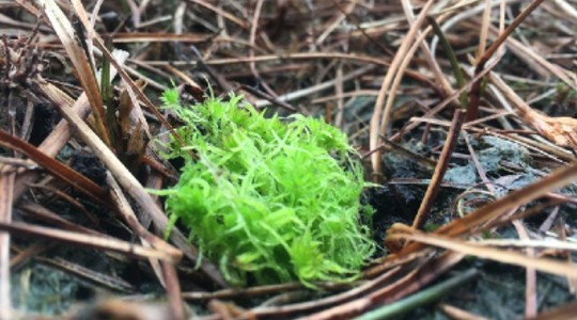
Is the green sprout out past 10 centimetres from the camera? Yes
what depth is the spot at (320, 166) at
Roughly is fine. Answer in a sentence. The range from the camera to the spot at (320, 166) is 21 centimetres.
The spot at (576, 144) — depth? Roughly is fine. Answer in a sentence. By my estimate, the spot at (576, 144) is 24 centimetres from the camera.
Estimate how far from the lens the dry grass blade located at (135, 189) is. Roughly is fine. Answer in a sentence. The depth of the dry grass blade located at (135, 189) is 20 centimetres.
Estimate the true distance between the green sprout located at (267, 194) and the dry grass blade located at (135, 189). Roughly is fine. Reply in plain English. Straight-line distance, the green sprout located at (267, 194) to the dry grass blade located at (135, 189): 3 centimetres.
Camera-to-spot at (302, 152) range? Roughly is fine. Answer in a sentence. From the viewpoint of this photo, the spot at (302, 152) is 21 centimetres away.
how far away is the spot at (576, 144) from the spot at (310, 193)
Roughly is fine. Answer in a sentence. The 3D distance between the spot at (310, 193) and the spot at (576, 144) comes to 9 centimetres.
The spot at (310, 193) is how far from the camera? Roughly is fine. Answer in a sentence. The spot at (310, 193) has a depth from the camera of 20 centimetres.
